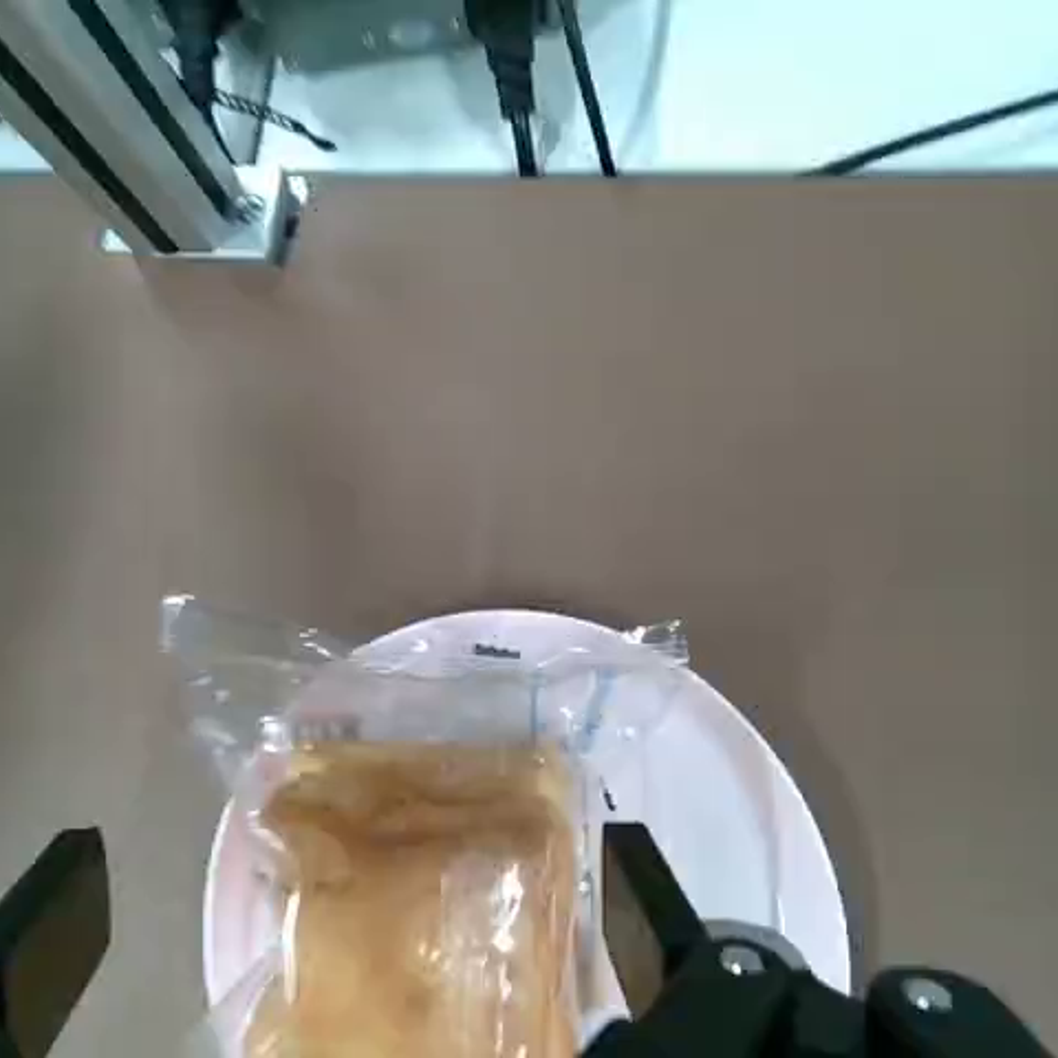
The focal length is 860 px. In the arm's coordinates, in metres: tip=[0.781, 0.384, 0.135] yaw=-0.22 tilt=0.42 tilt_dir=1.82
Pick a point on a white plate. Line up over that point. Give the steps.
White plate: pixel (721, 805)
Going straight down, the gripper lands at: (435, 807)
Gap right in the image: about 0.078 m
Gap up in the image: about -0.002 m
Image right, in the arm's axes = (cos(yaw), sin(yaw)) = (cos(-0.22), sin(-0.22)) = (0.976, -0.218)
Image up, in the arm's axes = (-sin(yaw), cos(yaw)) = (0.218, 0.976)
Move = gap right * image right + gap up * image up = 0.078 * (0.976, -0.218) + (-0.002) * (0.218, 0.976) = (0.076, -0.019) m
Goal = tip + move = (0.781, 0.384) + (0.076, -0.019) = (0.857, 0.365) m
Distance to move = sqrt(0.076^2 + (-0.019)^2) = 0.078 m
Lined up before moving (within 0.02 m)? 0.078 >= 0.02, so no
